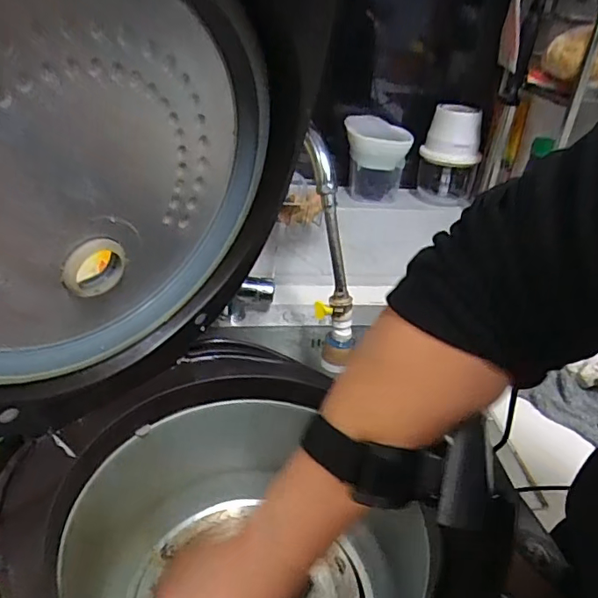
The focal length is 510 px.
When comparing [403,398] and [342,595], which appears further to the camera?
[342,595]

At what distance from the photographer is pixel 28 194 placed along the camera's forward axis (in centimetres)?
25.9

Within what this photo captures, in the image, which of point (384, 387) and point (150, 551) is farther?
point (150, 551)

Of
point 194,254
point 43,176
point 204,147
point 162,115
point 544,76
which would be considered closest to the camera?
point 43,176

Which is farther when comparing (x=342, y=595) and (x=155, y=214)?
(x=342, y=595)

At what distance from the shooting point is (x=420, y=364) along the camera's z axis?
261 mm

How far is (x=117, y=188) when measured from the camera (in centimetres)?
29.2

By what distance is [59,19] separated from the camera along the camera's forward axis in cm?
22.3

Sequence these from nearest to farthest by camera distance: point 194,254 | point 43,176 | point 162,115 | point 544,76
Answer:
point 43,176
point 162,115
point 194,254
point 544,76

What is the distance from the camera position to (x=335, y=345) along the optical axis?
0.666 metres

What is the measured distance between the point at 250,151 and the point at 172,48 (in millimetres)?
84

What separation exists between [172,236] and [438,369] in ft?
0.621

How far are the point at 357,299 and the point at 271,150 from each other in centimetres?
62.0

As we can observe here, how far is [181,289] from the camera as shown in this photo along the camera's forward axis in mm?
369

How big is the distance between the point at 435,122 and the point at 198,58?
0.702 meters

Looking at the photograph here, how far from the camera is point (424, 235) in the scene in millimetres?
939

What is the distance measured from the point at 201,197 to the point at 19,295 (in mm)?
121

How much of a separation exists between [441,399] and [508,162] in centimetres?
74.3

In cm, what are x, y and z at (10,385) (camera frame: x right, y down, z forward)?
(-16.3, 5.1, 29.8)

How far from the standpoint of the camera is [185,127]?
0.302 meters

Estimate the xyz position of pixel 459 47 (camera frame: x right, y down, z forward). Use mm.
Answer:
(343, -512, 1170)

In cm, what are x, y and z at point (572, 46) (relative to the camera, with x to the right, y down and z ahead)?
(33.6, -30.0, 67.1)

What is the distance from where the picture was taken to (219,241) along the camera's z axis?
36.9 centimetres
